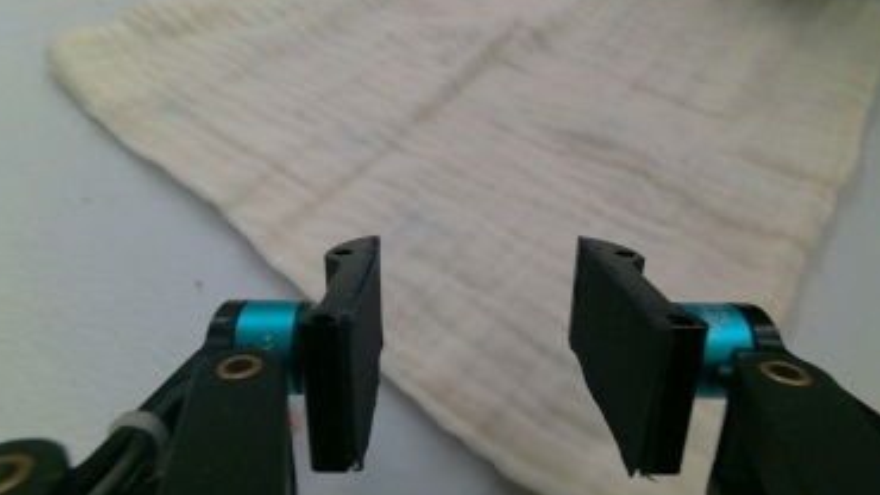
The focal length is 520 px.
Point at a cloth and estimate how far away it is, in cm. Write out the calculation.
Pixel: (479, 115)
Endpoints: (111, 25), (793, 291)
Span in the image = √((793 - 111)² + (291 - 25)²) = 732 px
Physical span ≈ 29.1 cm
Distance = focal length × physical span / span in the image = 520 × 29.1 / 732 = 20.7 cm
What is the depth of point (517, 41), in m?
0.229
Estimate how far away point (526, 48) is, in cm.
22.6
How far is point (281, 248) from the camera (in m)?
0.162
